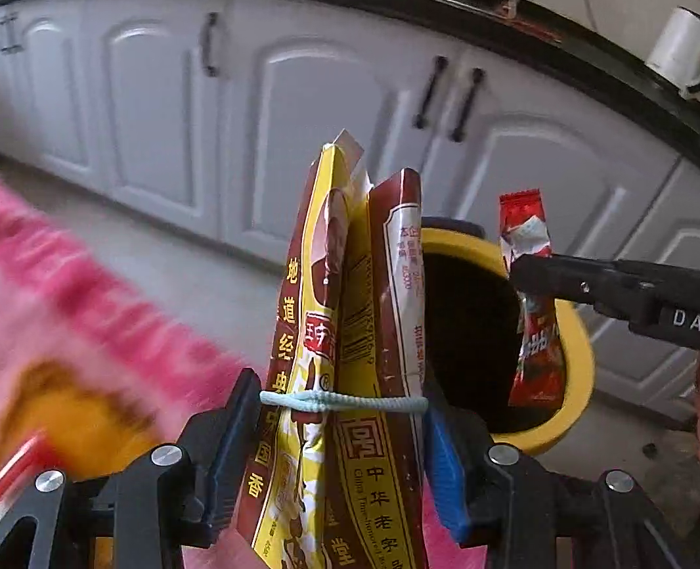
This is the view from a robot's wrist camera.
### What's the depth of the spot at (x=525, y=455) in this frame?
approximately 0.076 metres

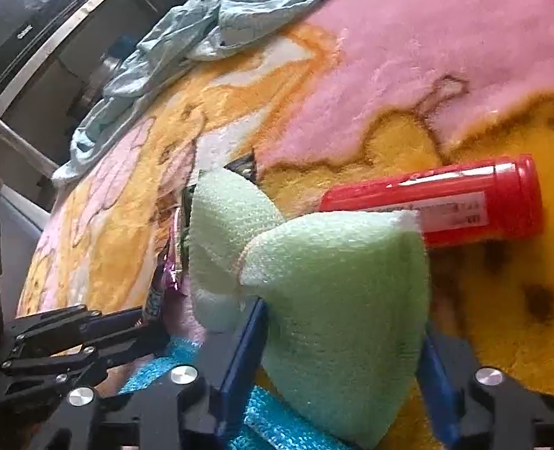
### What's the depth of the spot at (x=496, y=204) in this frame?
approximately 0.106 metres

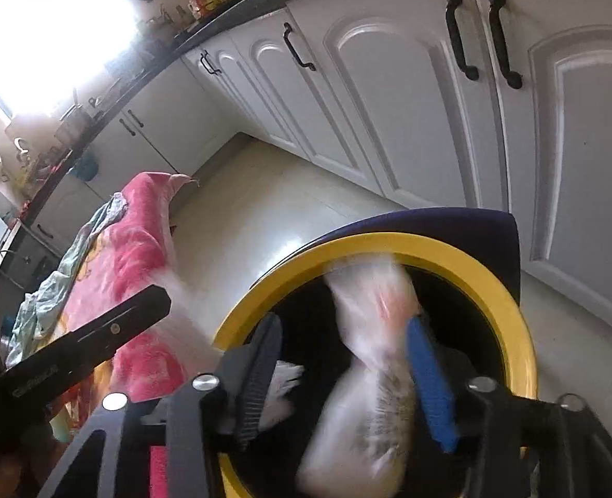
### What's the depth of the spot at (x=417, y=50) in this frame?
approximately 0.354 metres

